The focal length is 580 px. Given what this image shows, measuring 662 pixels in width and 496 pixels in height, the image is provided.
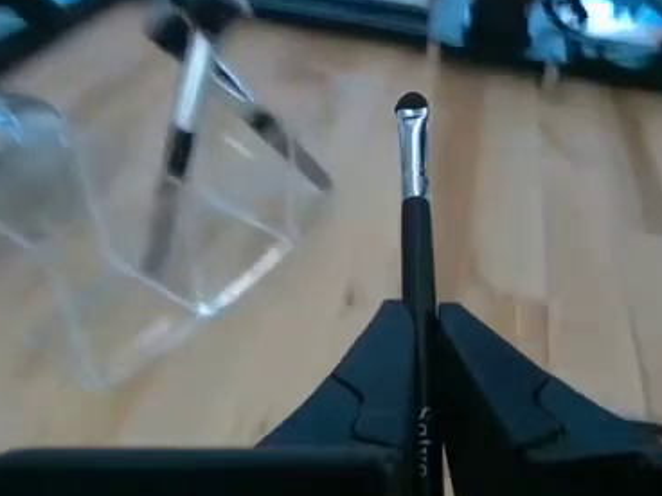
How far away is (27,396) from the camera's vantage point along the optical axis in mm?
253

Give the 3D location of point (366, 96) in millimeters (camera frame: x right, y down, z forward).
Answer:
(29, -122, 465)

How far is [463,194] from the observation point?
14.70 inches

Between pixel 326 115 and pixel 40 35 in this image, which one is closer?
pixel 326 115

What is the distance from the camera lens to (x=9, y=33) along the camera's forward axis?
0.470 m

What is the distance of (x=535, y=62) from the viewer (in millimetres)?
512

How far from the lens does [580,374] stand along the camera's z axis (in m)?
0.273

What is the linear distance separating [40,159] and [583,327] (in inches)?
11.93

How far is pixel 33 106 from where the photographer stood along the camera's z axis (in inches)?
14.07

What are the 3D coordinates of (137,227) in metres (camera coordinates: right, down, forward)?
(-0.108, -0.012, 0.334)

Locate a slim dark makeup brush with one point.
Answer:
[412,211]

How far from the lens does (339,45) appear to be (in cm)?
53.1

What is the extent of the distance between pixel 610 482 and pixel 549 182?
377 mm

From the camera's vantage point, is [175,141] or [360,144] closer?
[175,141]

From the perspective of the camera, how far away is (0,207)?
11.99 inches

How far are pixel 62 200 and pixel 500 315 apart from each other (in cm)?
24.8

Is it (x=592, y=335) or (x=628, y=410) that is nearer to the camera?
(x=628, y=410)

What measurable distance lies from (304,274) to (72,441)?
0.433 ft
